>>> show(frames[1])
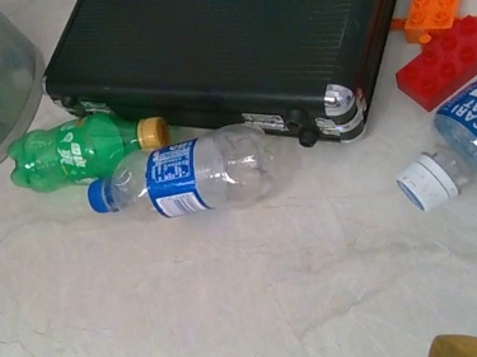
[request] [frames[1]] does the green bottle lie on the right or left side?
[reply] Left.
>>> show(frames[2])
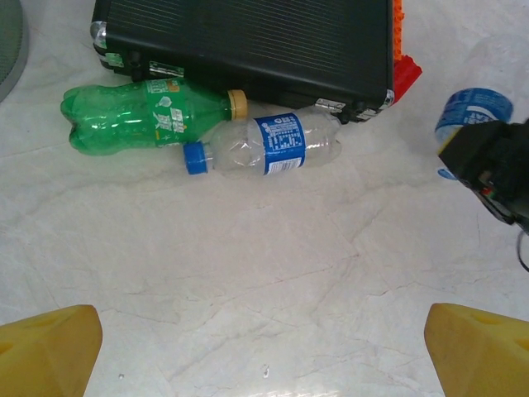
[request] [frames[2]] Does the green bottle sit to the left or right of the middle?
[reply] Left.
